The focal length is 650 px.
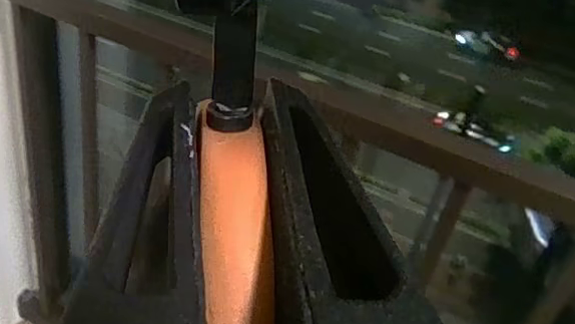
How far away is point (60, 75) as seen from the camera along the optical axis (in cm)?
102.9

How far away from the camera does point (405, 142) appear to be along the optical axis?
2.224ft

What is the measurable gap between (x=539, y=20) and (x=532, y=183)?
0.149 m

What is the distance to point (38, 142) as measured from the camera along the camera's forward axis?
108.3cm

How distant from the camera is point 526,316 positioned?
2.701 feet

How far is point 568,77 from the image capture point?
0.666m

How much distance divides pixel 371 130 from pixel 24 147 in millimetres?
665

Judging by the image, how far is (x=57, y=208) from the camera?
121.6 centimetres

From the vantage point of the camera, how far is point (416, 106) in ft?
2.420

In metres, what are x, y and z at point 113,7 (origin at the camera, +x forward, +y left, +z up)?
(0.803, 0.222, 0.197)

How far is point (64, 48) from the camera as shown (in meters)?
0.993

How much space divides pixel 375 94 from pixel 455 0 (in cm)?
13.3

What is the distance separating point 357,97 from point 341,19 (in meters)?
0.086

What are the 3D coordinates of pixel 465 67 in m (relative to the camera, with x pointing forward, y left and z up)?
(0.700, -0.173, 0.097)

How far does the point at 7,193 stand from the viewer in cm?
121.3

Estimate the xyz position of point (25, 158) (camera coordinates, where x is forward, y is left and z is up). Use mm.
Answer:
(1107, 465, 5)
